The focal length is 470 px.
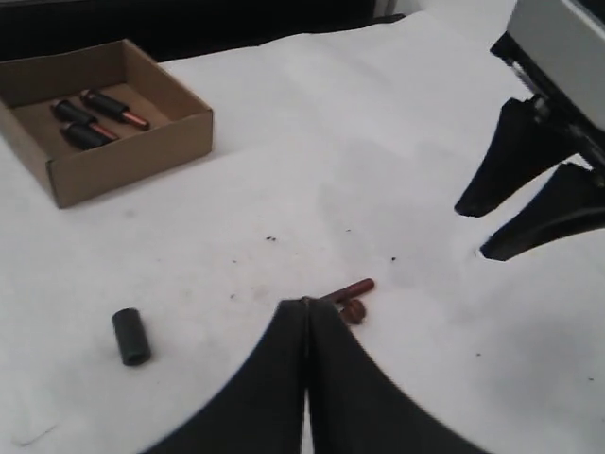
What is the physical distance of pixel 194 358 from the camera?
30.3 cm

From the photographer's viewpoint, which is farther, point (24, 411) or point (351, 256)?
point (351, 256)

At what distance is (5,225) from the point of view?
0.34m

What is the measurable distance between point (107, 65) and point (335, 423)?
485 millimetres

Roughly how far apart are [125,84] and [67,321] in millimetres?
280

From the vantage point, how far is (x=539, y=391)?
33.7cm

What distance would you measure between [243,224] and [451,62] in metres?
0.49

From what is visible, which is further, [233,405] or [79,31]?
[79,31]

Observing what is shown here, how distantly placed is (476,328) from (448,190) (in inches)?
6.62

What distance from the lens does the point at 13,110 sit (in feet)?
1.40

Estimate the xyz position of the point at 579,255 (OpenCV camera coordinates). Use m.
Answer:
(0.265, 0.047, 0.454)

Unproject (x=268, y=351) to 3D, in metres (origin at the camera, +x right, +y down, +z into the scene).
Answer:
(-0.006, 0.028, 0.089)

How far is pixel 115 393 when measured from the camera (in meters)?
0.28

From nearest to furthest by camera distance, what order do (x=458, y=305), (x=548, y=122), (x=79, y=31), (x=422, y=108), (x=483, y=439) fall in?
1. (x=548, y=122)
2. (x=483, y=439)
3. (x=458, y=305)
4. (x=79, y=31)
5. (x=422, y=108)

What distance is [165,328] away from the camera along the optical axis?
1.029ft

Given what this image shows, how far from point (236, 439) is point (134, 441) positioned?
240mm

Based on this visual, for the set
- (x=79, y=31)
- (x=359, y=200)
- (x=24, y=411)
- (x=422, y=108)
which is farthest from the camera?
(x=422, y=108)

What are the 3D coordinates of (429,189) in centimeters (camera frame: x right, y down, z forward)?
(13.2, -1.8, 48.5)

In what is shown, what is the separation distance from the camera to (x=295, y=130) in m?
0.51

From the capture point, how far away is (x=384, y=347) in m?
0.34

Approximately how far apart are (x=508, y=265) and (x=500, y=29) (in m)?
0.48

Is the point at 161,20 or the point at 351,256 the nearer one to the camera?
the point at 351,256

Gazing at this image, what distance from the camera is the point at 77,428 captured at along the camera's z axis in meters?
0.26
